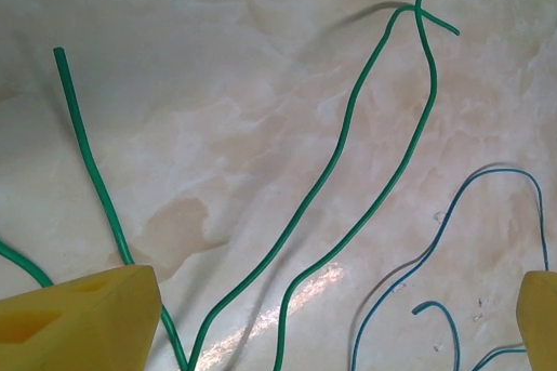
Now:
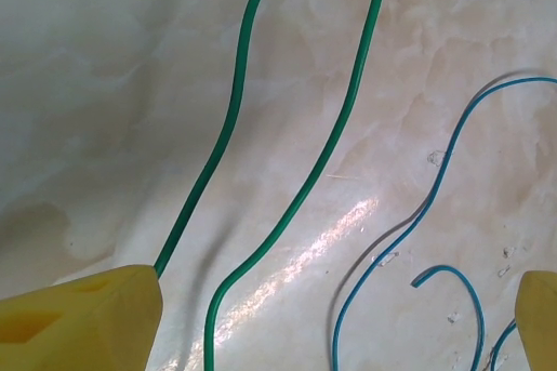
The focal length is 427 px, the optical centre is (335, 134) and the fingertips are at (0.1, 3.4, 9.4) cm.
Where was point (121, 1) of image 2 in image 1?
[265, 73]
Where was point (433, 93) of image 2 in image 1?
[442, 168]
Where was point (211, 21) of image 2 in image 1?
[313, 94]
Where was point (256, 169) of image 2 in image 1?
[323, 201]
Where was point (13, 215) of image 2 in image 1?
[177, 203]
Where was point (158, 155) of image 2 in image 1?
[268, 179]
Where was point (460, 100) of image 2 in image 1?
[460, 176]
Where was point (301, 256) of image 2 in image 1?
[342, 272]
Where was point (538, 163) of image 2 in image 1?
[509, 236]
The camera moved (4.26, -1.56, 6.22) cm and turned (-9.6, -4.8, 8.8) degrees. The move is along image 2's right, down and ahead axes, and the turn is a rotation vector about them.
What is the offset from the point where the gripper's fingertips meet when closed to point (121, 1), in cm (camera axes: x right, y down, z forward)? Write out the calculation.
In image 1: (265, 73)
Lens distortion: small
With the camera's turn undone = (265, 73) rotated by (9.6, 4.8, -8.8) degrees = (285, 8)
Parallax in x = 285 - 121 = 164 px
Pixels from centre = 285 - 335 = -50 px
Depth = (focal length · move right - pixels from centre · move ahead) / parallax = (427 · 4.26 - (-50) · 6.22) / 164 = (1819.02 - (-311)) / 164 = 2130.02 / 164 = 13.0 cm
Right of the camera = (x - centre x) · depth / focal length = (121 - 335) · 13.0 / 427 = -6.5 cm
Down from the camera = (y - centre y) · depth / focal length = (1 - 134) · 13.0 / 427 = -4.0 cm
Offset = (right, down, depth) - fingertips = (-6.5, -4.0, 13.0) - (0.1, 3.4, 9.4) = (-6.6, -7.4, 3.6) cm
Would closing now pinch that exact spot? no
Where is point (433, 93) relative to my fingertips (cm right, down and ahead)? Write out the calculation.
In image 1: (442, 168)
Lens distortion: small
With the camera's turn undone = (442, 168) rotated by (9.6, 4.8, -8.8) degrees = (480, 76)
Parallax in x = 480 - 433 = 47 px
Pixels from centre = 480 - 335 = 145 px
Depth = (focal length · move right - pixels from centre · move ahead) / parallax = (427 · 4.26 - 145 · 6.22) / 47 = (1819.02 - 901.9) / 47 = 917.12 / 47 = 19.5 cm
Right of the camera = (x - centre x) · depth / focal length = (433 - 335) · 19.5 / 427 = 4.5 cm
Down from the camera = (y - centre y) · depth / focal length = (93 - 134) · 19.5 / 427 = -1.9 cm
Offset = (right, down, depth) - fingertips = (4.5, -1.9, 19.5) - (0.1, 3.4, 9.4) = (4.4, -5.3, 10.1) cm
Would closing now pinch that exact spot? no
